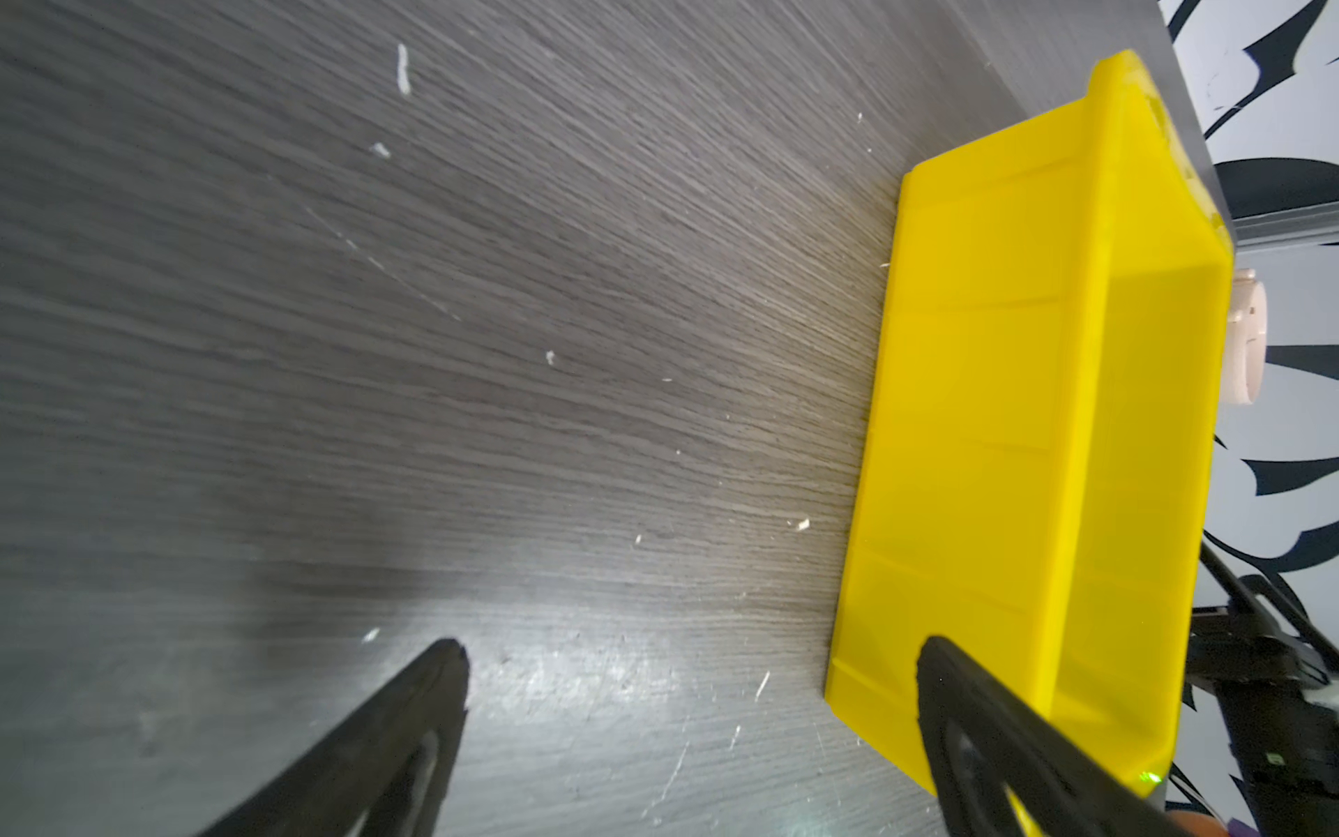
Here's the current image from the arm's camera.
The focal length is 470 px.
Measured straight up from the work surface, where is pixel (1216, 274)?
Relative to the work surface, the height of pixel (1216, 274) is 7.6 centimetres.
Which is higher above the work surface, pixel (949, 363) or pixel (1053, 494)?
The one that's higher is pixel (1053, 494).
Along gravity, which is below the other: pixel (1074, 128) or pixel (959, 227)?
Of pixel (1074, 128) and pixel (959, 227), pixel (959, 227) is lower.
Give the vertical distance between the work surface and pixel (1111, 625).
Relative to the work surface, the height of pixel (1111, 625) is 5.4 centimetres.
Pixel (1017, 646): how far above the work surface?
Pixel (1017, 646) is 6.9 centimetres above the work surface.
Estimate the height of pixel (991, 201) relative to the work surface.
Pixel (991, 201) is 4.2 centimetres above the work surface.
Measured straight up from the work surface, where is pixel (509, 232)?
Measured up from the work surface, pixel (509, 232) is at 0.0 centimetres.
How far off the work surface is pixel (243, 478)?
Pixel (243, 478) is 0.0 centimetres above the work surface.
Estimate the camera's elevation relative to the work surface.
The lens's height over the work surface is 12.4 centimetres.
